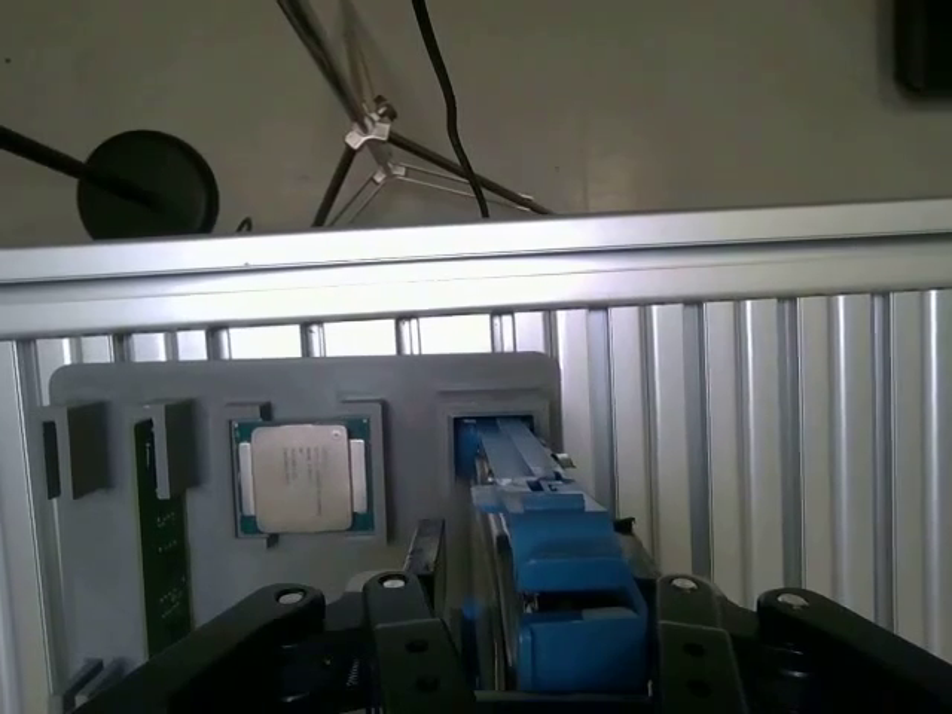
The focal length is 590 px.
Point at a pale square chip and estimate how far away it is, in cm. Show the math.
Position in the image: (299, 460)
Opposite edges: (299, 424), (304, 531)
Size in the image = √((304 - 299)² + (531 - 424)²) = 107 px
True size ≈ 4.2 cm
Depth = focal length · true size / size in the image = 590 · 4.2 / 107 = 23.2 cm
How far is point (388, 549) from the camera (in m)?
0.24
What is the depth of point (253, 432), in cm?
22.2
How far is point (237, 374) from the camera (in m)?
0.23
